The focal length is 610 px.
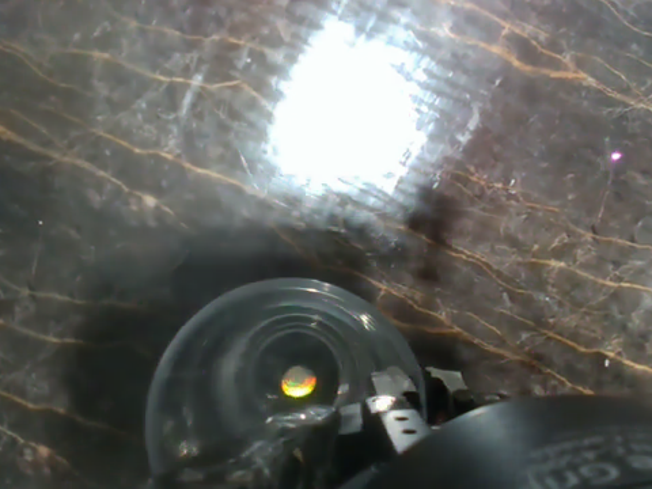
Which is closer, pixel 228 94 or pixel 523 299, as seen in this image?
pixel 228 94

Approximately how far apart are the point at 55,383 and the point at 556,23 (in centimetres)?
31.9

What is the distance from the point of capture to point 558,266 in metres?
0.332

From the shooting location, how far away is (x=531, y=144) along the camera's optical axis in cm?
32.3

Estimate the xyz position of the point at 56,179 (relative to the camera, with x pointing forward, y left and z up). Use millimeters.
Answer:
(310, 137, 33)

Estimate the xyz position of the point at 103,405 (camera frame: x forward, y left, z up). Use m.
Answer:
(0.325, 0.118, -0.086)

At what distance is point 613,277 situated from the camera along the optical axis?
334mm

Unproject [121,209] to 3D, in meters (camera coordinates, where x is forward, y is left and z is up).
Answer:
(0.314, 0.105, 0.018)

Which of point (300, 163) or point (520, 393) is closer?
point (300, 163)

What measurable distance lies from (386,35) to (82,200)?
0.576 feet

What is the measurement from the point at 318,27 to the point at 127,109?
10.5 cm

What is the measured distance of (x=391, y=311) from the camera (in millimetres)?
329

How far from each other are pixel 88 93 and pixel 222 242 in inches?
3.91

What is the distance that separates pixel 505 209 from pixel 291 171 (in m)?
0.114

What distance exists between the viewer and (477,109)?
1.048 ft

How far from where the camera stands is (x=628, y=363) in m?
0.340

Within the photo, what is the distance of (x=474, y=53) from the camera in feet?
1.038

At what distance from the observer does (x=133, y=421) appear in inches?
12.87

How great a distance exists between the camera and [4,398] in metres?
0.321

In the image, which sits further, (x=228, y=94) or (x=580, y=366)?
(x=580, y=366)

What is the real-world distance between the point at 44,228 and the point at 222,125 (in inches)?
4.15
